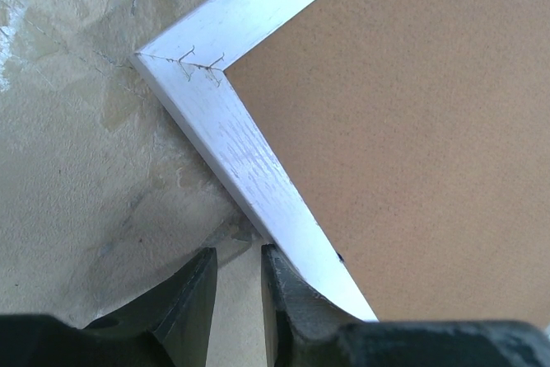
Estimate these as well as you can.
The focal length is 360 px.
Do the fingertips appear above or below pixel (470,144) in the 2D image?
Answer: below
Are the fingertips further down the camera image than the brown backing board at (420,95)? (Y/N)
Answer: Y
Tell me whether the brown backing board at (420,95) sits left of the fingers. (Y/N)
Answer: N
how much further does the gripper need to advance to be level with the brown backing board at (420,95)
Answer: 5 cm
